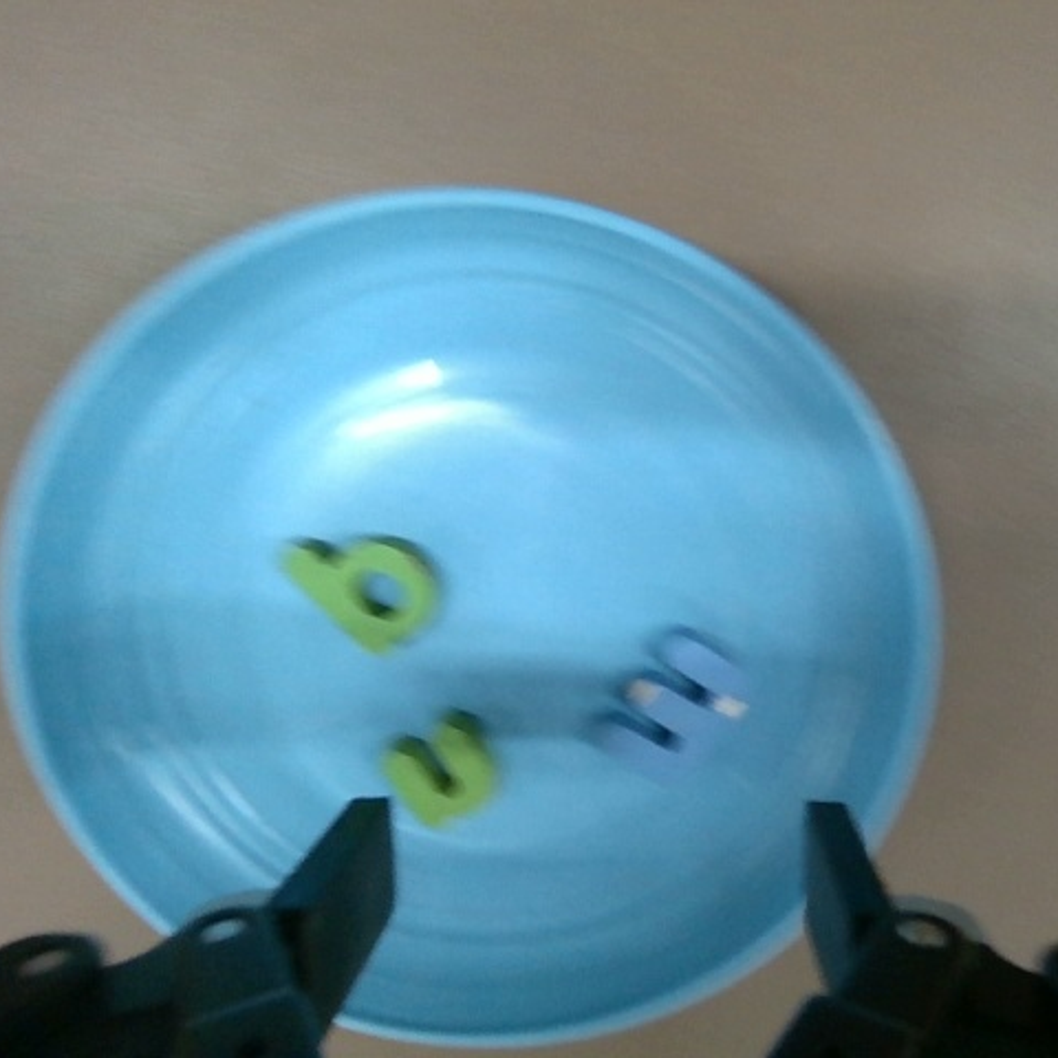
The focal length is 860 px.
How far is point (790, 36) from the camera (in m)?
0.180
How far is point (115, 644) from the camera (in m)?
0.188
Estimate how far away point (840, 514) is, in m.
0.194
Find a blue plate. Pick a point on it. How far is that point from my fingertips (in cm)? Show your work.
Where the fingertips would meet: at (597, 861), depth ≈ 16.4 cm
Blue plate: at (527, 386), depth ≈ 19.1 cm
Ahead = object depth - fingertip depth = 19.1 - 16.4 = 2.7 cm
Right of the fingertips ≈ -1.7 cm
Down from the fingertips ≈ -9.6 cm
Distance = sqrt(ahead^2 + right^2 + down^2) = sqrt(2.7^2 + (-1.7)^2 + (-9.6)^2) = 10.1 cm
